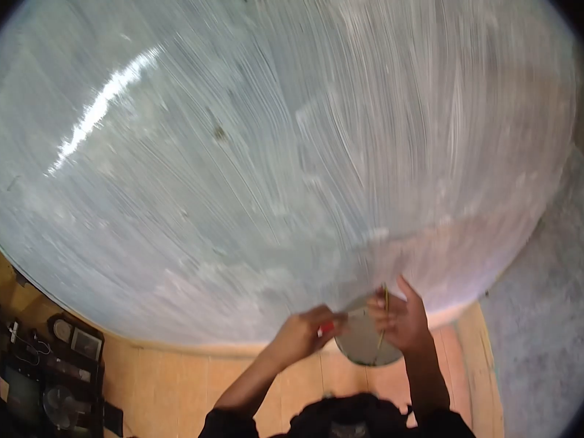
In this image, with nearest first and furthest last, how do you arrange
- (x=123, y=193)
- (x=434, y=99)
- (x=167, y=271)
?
(x=434, y=99) < (x=123, y=193) < (x=167, y=271)

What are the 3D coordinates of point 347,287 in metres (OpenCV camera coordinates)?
(0.167, 0.204, 0.639)

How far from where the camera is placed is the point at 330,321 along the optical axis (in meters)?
0.319

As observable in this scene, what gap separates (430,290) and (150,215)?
93.9cm

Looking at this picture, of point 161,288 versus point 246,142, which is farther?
point 161,288

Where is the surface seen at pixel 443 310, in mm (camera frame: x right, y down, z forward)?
(828, 486, 939)

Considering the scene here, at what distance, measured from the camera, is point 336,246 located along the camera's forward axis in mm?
493

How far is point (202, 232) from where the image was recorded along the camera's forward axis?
439 mm

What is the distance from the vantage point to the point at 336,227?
45.0cm

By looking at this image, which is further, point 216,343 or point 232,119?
point 216,343

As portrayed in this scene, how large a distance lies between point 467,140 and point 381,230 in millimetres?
268

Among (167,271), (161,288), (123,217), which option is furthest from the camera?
(161,288)

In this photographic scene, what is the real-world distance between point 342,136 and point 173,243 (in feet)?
1.368

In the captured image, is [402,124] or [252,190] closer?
[402,124]

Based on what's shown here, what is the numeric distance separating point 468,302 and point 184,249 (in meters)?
1.407

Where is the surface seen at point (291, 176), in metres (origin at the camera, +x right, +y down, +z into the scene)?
(-0.001, -0.067, 0.357)

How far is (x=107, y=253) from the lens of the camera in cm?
49.0

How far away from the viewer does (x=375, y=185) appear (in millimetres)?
373

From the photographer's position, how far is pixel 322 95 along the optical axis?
0.260 m

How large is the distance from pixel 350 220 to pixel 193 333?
1.047 m

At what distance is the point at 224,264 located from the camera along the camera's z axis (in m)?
0.524

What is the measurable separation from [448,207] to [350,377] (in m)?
1.412

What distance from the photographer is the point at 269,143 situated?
0.311 m
